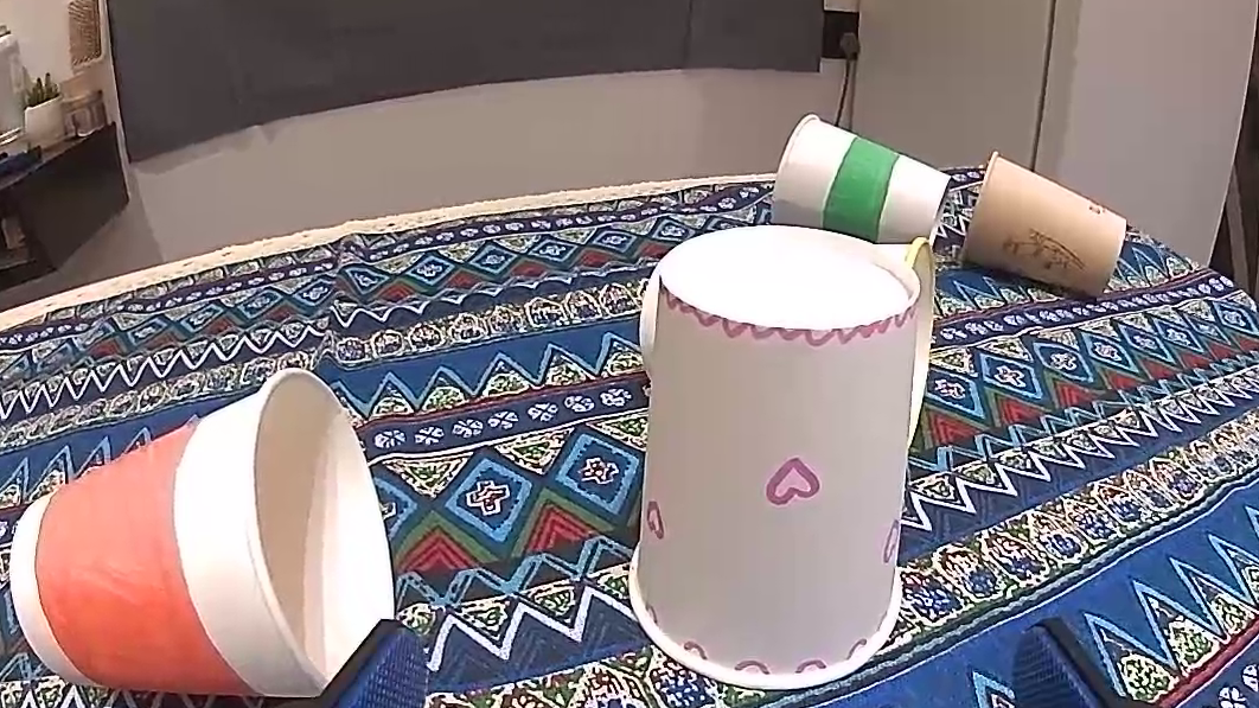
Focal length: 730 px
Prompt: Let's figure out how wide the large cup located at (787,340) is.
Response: 5.5 centimetres

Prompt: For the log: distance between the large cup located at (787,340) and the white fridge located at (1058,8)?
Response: 88.6 centimetres

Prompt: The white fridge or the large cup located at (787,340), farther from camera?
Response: the white fridge

